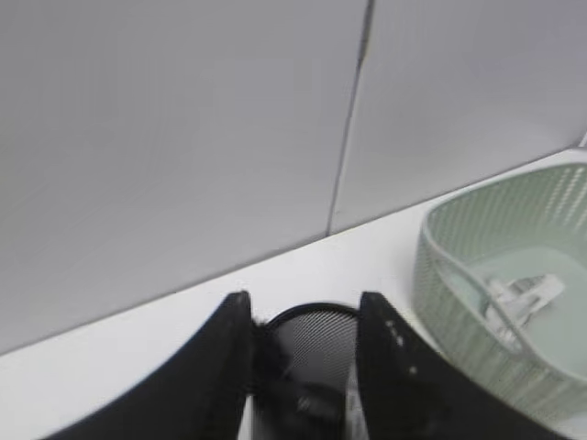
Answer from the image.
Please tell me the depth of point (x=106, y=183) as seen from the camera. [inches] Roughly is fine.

It's about 10 inches away.

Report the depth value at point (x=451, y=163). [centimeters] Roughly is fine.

Somewhere near 47 centimeters.

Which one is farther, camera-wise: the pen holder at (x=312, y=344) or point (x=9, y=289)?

Point (x=9, y=289) lies farther out.

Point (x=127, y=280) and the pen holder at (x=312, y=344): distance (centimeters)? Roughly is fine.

Estimated: 16 centimeters.

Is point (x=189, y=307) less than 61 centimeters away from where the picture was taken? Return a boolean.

true

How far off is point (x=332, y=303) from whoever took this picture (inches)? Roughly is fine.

Roughly 10 inches.

